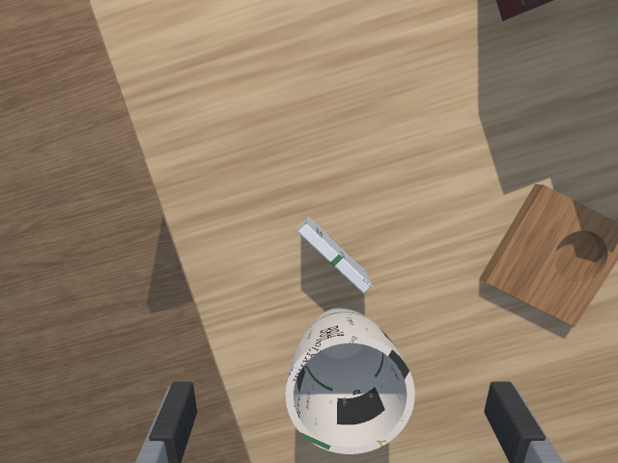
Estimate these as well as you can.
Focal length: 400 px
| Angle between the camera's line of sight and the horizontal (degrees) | 81 |
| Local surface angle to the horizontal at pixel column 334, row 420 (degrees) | 85 |
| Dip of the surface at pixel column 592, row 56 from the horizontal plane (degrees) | 0 |
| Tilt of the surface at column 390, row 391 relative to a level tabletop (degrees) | 84 |
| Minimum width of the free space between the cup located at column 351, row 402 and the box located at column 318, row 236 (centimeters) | 1.5 |
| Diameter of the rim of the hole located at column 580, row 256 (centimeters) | 3.6 |
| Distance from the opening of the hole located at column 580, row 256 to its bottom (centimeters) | 1.0 |
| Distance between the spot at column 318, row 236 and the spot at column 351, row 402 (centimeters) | 11.2 |
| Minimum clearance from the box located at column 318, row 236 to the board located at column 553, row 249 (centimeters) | 8.4 |
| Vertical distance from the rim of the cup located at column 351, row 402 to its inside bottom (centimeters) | 7.9 |
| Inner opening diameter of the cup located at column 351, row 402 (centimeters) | 6.2 |
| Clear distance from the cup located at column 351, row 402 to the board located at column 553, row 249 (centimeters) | 8.2 |
